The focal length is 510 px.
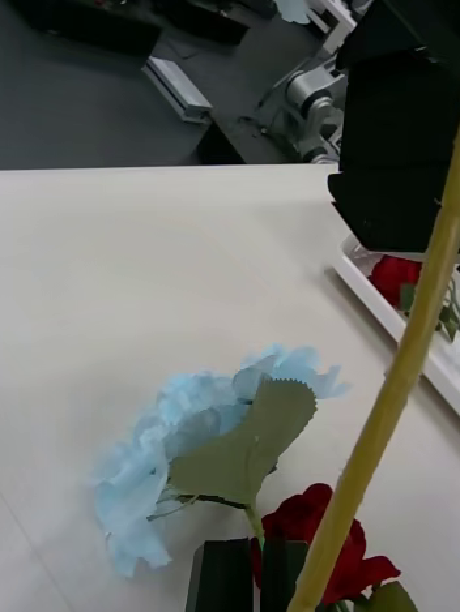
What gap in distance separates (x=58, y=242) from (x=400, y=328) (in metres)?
0.411

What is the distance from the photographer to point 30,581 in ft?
0.910

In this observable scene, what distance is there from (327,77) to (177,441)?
202.8 cm

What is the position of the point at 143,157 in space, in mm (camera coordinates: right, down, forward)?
(-358, -618, 2136)

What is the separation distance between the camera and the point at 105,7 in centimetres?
239.1

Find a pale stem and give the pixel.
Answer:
[397,379]

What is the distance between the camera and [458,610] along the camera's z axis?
428 millimetres

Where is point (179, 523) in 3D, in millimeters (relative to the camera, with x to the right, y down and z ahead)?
(-33, 146, 344)

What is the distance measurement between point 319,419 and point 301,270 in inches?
8.94

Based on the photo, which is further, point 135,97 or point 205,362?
point 135,97

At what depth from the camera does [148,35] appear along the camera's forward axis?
261.0 cm

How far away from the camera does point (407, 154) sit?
0.118m

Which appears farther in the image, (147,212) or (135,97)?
(135,97)

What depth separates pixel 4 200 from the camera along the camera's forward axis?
446 millimetres

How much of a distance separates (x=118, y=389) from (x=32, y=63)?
7.049 ft

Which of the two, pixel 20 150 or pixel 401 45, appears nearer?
pixel 401 45

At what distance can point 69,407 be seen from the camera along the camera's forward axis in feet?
1.165

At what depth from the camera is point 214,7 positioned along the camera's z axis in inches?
138.70
